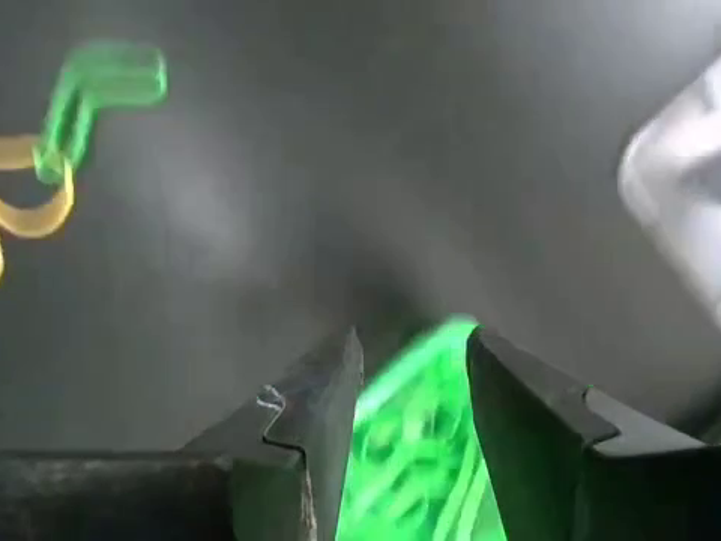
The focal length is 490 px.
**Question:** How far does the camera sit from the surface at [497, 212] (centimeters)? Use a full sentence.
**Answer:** Measured from the camera, the surface at [497, 212] is 24.6 cm away.

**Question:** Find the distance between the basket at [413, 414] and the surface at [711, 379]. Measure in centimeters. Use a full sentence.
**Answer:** The 3D distance between the basket at [413, 414] and the surface at [711, 379] comes to 17.0 cm.

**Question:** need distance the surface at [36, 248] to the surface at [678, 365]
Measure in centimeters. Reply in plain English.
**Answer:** Straight-line distance, the surface at [36, 248] to the surface at [678, 365]: 33.1 cm.

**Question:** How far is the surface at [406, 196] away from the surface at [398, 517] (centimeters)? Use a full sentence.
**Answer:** The distance of the surface at [406, 196] from the surface at [398, 517] is about 15.8 cm.

